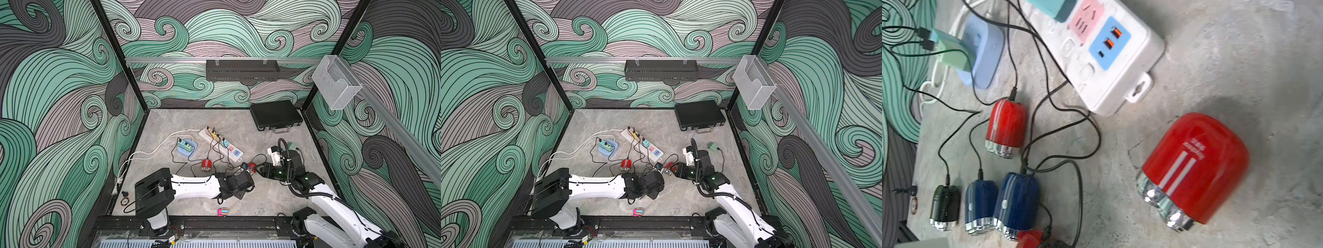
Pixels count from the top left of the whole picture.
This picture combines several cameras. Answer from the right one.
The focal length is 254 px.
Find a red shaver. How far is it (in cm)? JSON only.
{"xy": [1196, 166], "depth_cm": 15.9}
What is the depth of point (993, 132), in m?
0.321
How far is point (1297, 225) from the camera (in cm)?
14.8
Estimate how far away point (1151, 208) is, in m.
0.205
